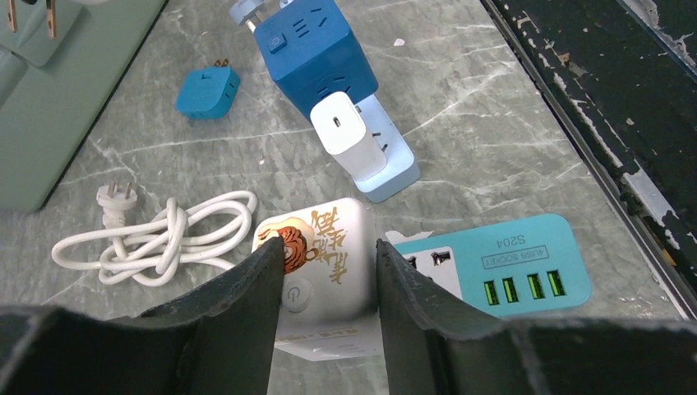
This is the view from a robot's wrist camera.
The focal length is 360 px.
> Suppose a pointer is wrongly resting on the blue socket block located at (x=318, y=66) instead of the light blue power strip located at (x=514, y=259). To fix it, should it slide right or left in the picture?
right
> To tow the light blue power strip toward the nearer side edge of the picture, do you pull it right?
yes
